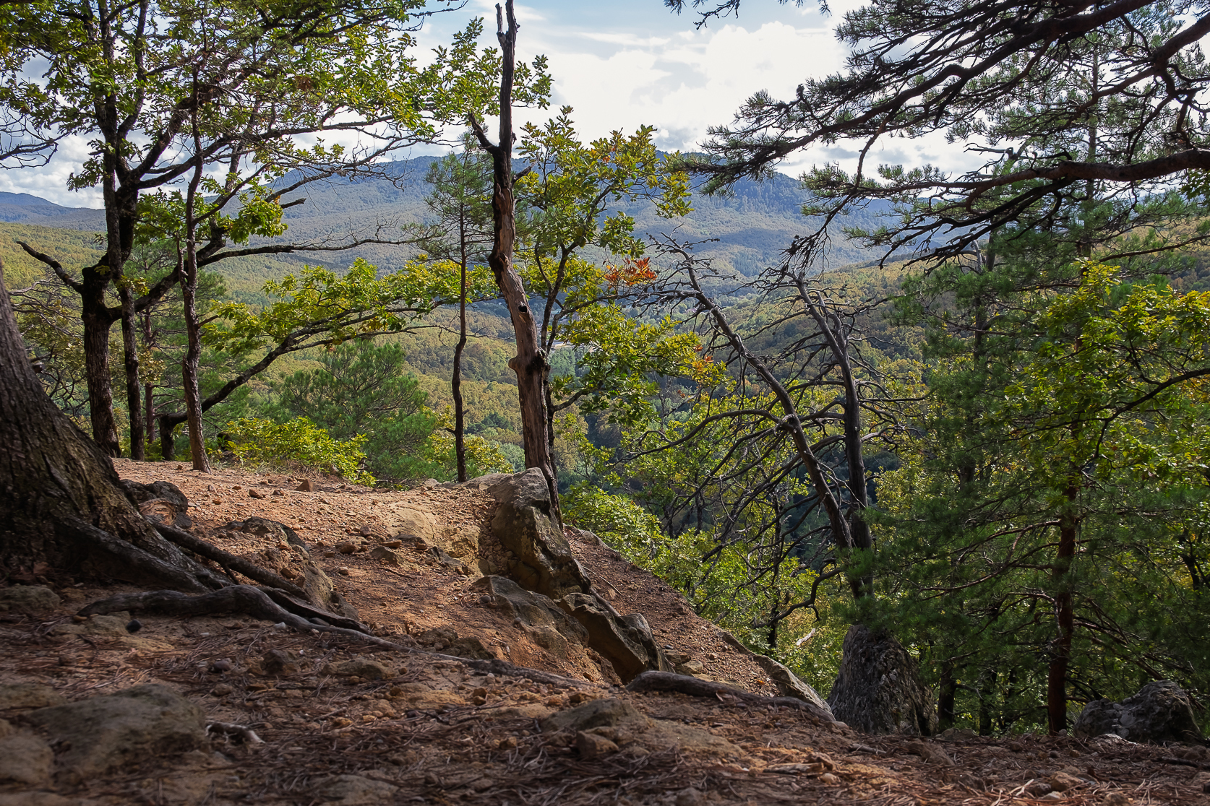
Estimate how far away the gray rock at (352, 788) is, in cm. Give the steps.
Endpoints: (317, 790), (397, 790)
Physical size ≈ 21.0 cm
Size in the image = 397 - 317 = 80 px
Focal length ≈ 730 px
Depth = focal length × physical size / size in the image = 730 × 21.0 / 80 = 191.6 cm
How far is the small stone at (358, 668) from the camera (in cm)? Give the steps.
Endpoints: (324, 667), (395, 675)
Physical size ≈ 28.6 cm
Size in the image = √((395 - 324)² + (675 - 667)²) = 71 px
Depth = focal length × physical size / size in the image = 730 × 28.6 / 71 = 294.1 cm
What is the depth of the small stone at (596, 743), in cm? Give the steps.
Endpoints: (574, 747), (618, 747)
Physical size ≈ 13.7 cm
Size in the image = 618 - 574 = 44 px
Depth = focal length × physical size / size in the image = 730 × 13.7 / 44 = 227.3 cm
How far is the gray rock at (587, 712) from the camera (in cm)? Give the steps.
Endpoints: (541, 722), (646, 717)
Physical size ≈ 36.2 cm
Size in the image = √((646 - 541)² + (722 - 717)²) = 105 px
Depth = focal length × physical size / size in the image = 730 × 36.2 / 105 = 251.7 cm
